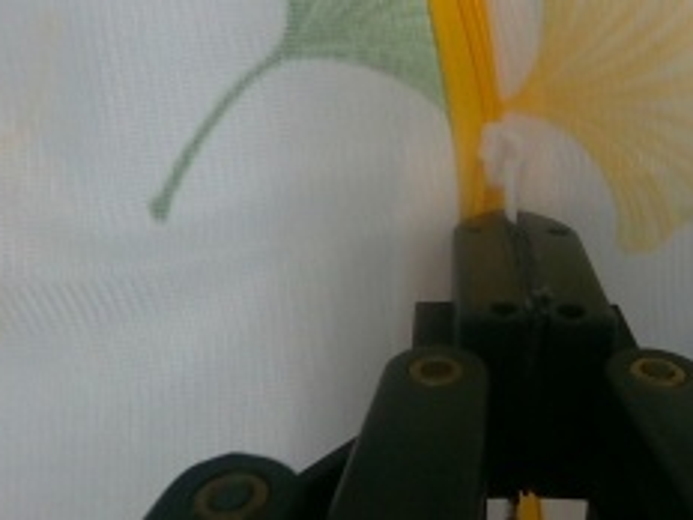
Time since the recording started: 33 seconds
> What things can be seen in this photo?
White patterned fabric, a yellow strip, a small white piece, a dark gripper
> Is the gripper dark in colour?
Yes, it is.
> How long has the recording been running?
The recording has been running for 33 seconds.
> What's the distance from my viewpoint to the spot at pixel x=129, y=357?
123 mm
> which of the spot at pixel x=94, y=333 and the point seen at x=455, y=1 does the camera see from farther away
The spot at pixel x=94, y=333
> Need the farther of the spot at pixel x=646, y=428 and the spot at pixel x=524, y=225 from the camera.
The spot at pixel x=524, y=225
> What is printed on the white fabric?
Green and yellow fan-shaped leaves
